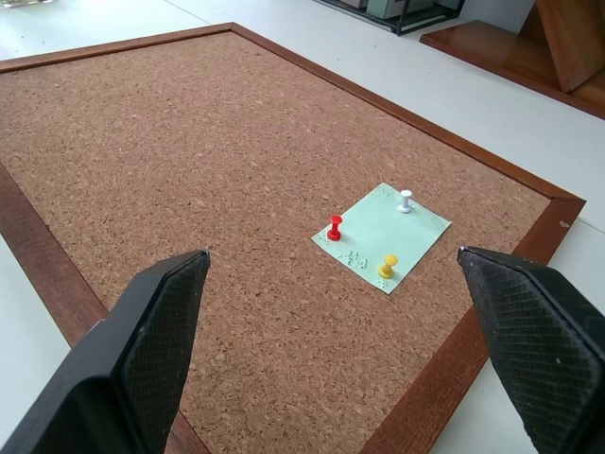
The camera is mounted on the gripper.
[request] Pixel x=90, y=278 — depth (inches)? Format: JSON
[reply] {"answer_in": 6.6}
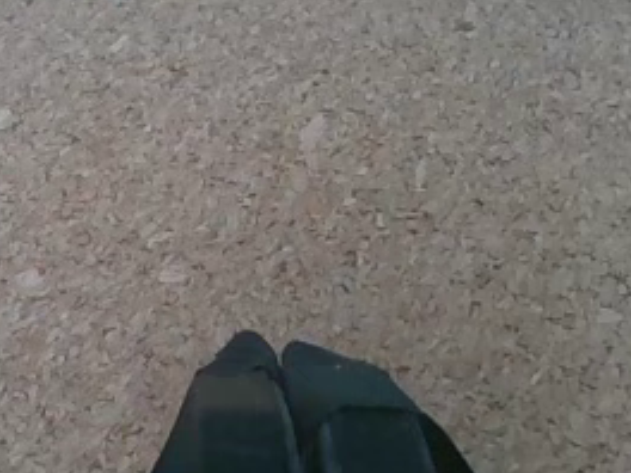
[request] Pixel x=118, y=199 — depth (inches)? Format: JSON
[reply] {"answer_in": 5.2}
